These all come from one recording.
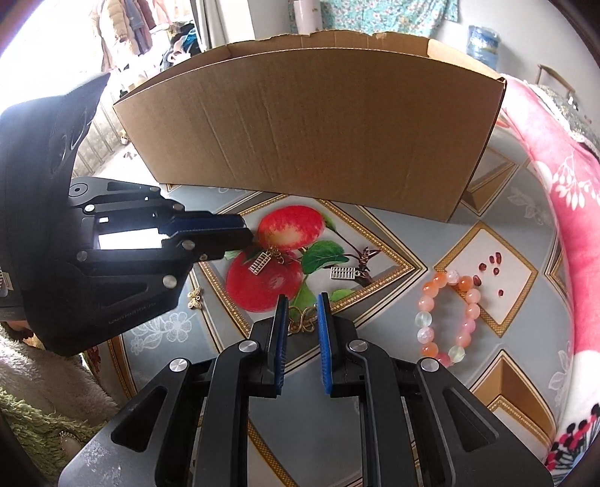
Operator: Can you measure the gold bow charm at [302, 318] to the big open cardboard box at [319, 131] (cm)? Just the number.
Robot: 11.5
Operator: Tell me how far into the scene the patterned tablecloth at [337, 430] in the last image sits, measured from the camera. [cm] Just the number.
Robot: 9.5
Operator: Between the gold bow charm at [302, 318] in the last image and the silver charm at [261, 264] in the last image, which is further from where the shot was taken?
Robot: silver charm
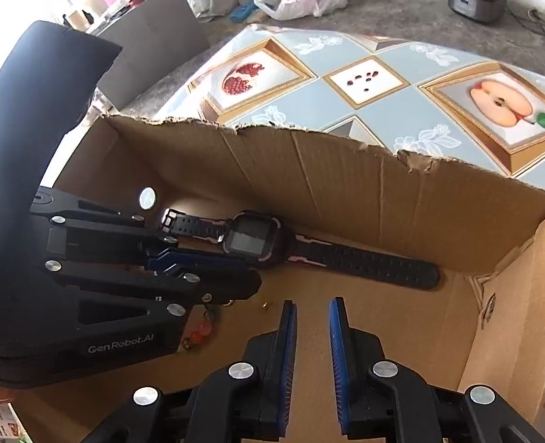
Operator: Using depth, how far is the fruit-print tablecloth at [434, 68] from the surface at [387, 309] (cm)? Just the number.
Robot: 25.1
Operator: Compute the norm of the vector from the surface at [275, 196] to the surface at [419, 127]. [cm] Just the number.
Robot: 14.6
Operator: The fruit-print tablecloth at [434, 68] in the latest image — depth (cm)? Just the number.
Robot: 26.8
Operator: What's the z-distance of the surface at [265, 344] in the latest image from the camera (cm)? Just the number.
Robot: 9.1
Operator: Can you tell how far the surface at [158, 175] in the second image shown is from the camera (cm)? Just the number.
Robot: 26.9
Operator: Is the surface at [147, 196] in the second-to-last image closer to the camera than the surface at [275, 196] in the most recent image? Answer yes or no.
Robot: Yes.
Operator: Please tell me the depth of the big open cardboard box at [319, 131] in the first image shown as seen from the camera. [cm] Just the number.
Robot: 13.2
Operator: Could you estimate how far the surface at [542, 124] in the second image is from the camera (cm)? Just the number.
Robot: 20.1
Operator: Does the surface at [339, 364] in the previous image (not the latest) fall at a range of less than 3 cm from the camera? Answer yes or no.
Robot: No.
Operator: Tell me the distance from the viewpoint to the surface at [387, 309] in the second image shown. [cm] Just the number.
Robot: 18.8
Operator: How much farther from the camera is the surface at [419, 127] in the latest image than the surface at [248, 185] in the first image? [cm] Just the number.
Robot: 4.3
